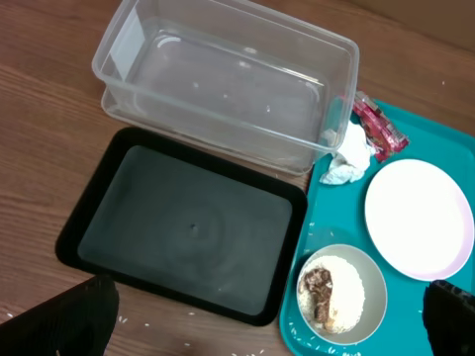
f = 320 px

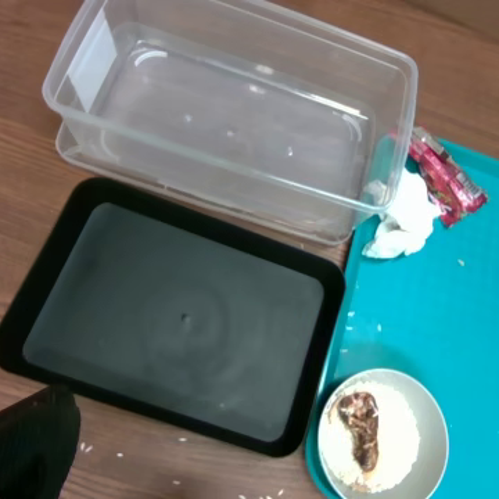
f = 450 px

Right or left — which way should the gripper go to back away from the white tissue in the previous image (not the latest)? left
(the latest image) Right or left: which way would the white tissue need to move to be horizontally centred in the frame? left
